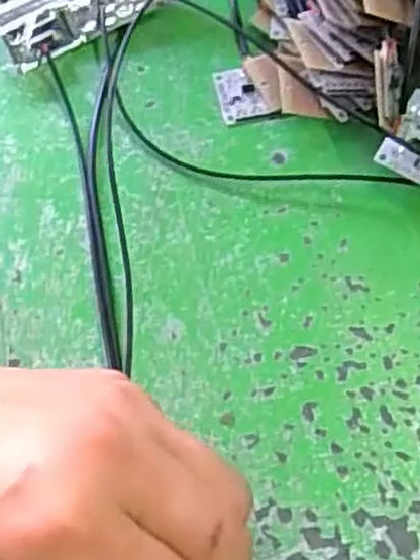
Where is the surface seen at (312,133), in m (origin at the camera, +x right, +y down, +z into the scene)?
(0.038, -0.054, 0.290)

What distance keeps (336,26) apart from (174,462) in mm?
176

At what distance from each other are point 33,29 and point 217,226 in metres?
0.109

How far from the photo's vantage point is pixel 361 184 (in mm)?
278

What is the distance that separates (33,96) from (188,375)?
13.0 centimetres

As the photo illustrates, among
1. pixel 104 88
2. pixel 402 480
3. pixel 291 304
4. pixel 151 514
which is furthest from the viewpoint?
pixel 104 88

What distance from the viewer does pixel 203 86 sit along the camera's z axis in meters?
0.302

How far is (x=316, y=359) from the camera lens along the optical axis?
0.255 m

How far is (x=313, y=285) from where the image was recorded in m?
0.267

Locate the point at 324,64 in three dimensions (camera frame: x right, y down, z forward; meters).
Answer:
(0.042, -0.078, 0.282)

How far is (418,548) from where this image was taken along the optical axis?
0.230 metres

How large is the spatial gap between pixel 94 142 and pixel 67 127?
13mm

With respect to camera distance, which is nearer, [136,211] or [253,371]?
[253,371]

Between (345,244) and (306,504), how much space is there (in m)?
0.091

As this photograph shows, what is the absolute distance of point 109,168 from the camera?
28.8cm

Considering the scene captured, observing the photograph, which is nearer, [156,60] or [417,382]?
[417,382]

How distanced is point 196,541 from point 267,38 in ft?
0.659

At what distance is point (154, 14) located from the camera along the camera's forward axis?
31.4 cm

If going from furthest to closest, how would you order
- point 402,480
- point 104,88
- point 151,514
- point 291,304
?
point 104,88 > point 291,304 > point 402,480 > point 151,514

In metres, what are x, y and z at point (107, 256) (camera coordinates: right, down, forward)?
(-0.036, -0.008, 0.274)

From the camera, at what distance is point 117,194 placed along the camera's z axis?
0.924 ft

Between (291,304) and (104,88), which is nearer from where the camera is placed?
(291,304)

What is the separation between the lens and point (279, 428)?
0.246 meters
